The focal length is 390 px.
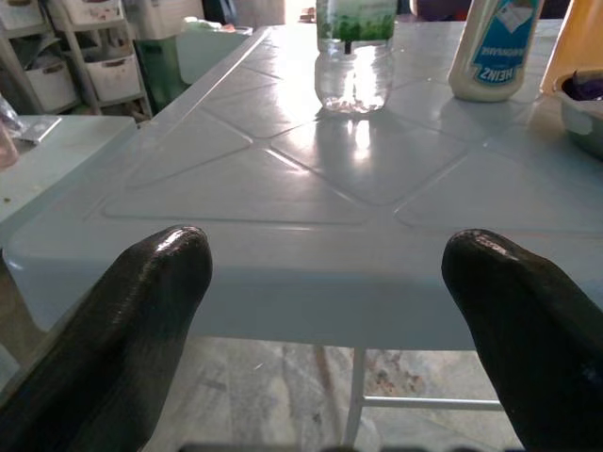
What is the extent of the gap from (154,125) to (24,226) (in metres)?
0.14

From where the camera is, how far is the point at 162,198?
0.20 m

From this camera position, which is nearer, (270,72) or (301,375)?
(270,72)

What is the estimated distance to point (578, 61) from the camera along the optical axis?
32.6 centimetres

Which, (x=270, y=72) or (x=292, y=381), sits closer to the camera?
(x=270, y=72)

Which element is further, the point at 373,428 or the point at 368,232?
the point at 373,428

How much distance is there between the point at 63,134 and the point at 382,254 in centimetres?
116.8

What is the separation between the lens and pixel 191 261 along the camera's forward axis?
0.296 ft

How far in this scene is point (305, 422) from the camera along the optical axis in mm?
871

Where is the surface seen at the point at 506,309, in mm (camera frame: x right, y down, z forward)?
(40, 17, 76)

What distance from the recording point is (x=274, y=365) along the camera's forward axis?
0.99m

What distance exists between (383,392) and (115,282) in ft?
3.13

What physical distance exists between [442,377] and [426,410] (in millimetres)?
98

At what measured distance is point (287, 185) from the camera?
0.693ft

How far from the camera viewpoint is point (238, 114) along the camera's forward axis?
316mm

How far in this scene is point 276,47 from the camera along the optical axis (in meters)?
0.56

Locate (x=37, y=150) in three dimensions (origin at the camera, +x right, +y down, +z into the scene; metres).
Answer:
(-0.681, -0.193, 0.972)

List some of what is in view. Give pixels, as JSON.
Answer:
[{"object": "water bottle", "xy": [355, 57]}]
